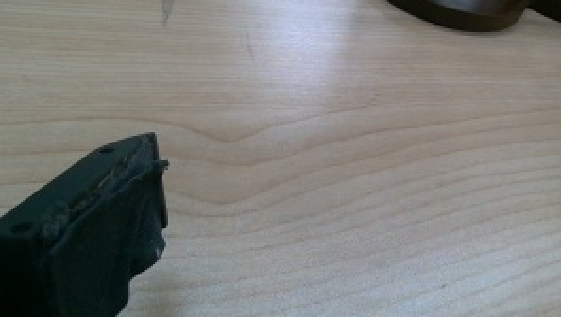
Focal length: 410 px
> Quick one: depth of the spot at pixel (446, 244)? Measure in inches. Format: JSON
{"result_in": 5.1}
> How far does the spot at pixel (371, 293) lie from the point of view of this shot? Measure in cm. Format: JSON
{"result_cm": 11.8}
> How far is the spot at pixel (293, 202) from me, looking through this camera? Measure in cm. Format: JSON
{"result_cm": 13.3}
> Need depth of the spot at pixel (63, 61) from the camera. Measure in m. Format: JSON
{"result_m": 0.159}
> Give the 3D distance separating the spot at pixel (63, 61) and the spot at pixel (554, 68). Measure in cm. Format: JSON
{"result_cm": 23.3}
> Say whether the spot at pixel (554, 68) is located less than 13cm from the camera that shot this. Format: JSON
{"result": false}
